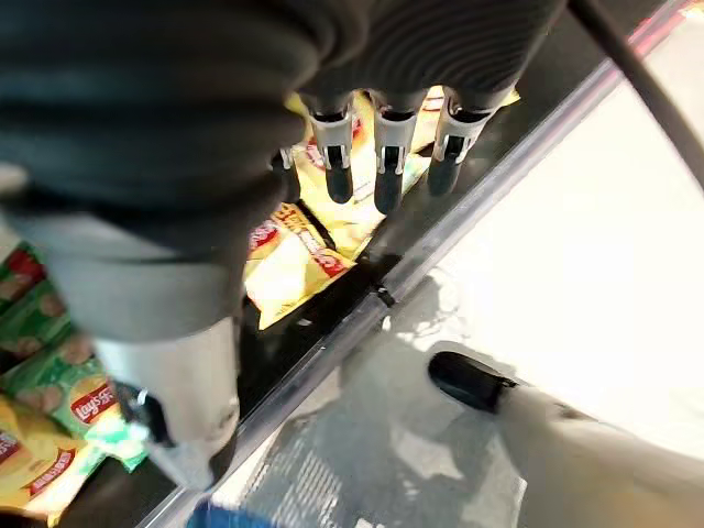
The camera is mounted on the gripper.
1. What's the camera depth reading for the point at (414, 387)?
23.1 inches
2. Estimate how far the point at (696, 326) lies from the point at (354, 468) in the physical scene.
23.5 inches
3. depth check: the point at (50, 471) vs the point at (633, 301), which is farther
the point at (633, 301)
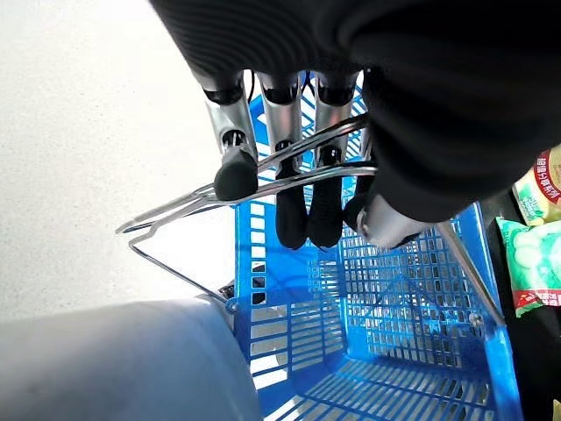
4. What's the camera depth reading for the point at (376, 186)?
3.3 inches
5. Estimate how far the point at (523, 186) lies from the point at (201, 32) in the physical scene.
24.1 inches
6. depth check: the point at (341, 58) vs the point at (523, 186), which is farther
the point at (523, 186)
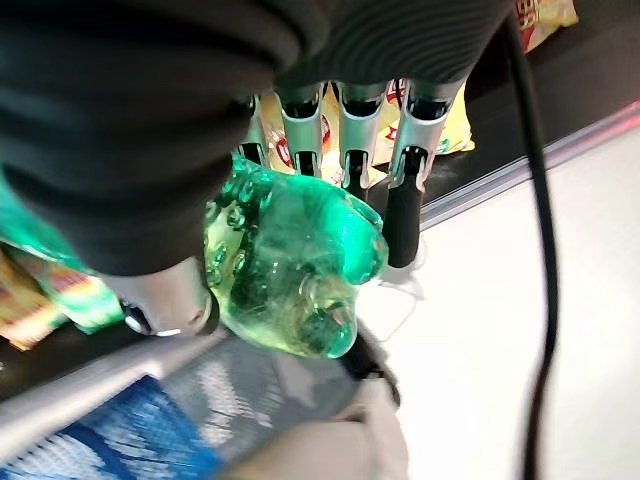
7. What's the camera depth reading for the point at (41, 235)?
4.7 inches
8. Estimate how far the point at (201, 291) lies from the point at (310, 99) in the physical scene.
3.8 inches
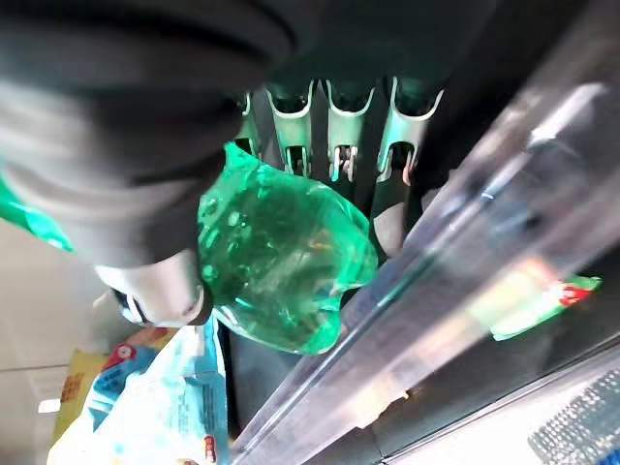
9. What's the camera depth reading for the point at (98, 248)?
2.6 inches
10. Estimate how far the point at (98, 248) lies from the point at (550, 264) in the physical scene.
5.8 inches
